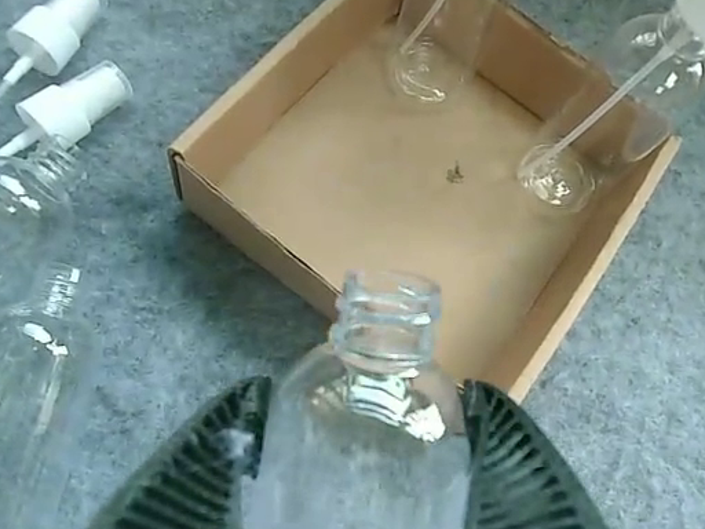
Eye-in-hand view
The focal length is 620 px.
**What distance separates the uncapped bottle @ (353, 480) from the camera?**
Looks like 10.6 cm.

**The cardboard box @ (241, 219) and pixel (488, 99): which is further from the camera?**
Pixel (488, 99) is the farther one.

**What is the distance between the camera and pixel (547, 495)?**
The depth is 8.9 cm.

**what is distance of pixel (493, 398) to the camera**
That's 11.4 cm.

